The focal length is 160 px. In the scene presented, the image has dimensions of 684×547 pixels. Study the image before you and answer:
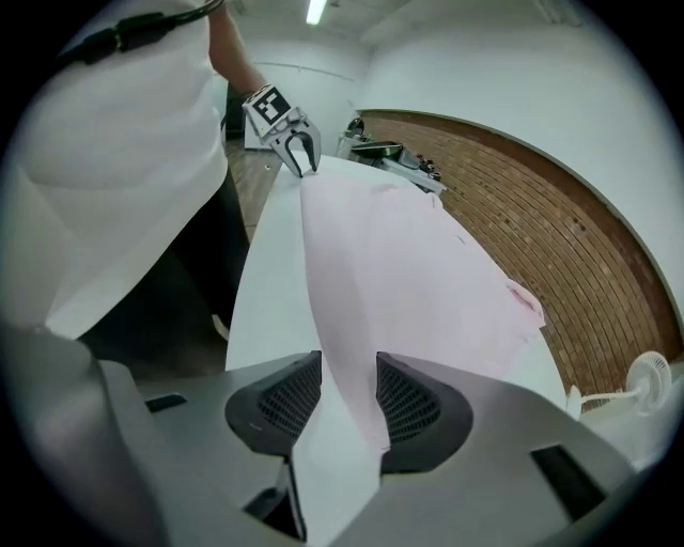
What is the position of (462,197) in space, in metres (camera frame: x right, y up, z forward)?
(1.087, 0.742, 1.221)

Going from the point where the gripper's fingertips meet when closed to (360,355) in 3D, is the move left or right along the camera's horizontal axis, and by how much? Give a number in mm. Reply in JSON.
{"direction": "right", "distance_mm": 20}

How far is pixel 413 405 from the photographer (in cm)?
6.5

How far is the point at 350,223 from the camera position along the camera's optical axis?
22.3 centimetres

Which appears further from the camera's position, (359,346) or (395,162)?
(395,162)

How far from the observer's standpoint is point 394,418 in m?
0.076

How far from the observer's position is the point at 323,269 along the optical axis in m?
0.164

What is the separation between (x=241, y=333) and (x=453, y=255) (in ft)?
1.030

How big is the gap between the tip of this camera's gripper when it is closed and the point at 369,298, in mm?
62

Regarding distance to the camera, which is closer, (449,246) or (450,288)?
(450,288)

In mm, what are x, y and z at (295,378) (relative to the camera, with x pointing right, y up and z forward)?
(-27, -55, 76)

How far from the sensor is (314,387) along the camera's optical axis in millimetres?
95

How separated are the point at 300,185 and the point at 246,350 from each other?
1.053 ft

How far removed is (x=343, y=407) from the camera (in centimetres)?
9.6

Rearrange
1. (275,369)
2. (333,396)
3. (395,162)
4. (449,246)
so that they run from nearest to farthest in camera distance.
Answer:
(275,369), (333,396), (449,246), (395,162)

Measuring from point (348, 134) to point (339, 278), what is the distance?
3186 mm

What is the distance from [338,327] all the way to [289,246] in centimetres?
11.3

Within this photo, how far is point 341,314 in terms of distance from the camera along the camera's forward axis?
0.139 meters

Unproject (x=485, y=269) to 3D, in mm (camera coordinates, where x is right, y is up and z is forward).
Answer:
(303, 14, 284)

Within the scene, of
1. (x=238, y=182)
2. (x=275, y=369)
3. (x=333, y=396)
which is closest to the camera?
(x=275, y=369)

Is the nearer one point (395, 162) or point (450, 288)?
point (450, 288)

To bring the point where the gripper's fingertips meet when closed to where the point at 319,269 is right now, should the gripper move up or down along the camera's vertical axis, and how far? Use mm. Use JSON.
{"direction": "up", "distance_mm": 60}

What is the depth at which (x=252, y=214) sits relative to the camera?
1416 mm

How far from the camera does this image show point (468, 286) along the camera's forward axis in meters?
0.206

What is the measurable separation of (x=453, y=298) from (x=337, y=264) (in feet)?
0.488

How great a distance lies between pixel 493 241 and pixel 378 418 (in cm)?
152.7

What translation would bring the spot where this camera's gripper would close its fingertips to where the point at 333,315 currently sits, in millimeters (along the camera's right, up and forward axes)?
(-3, 18, 33)
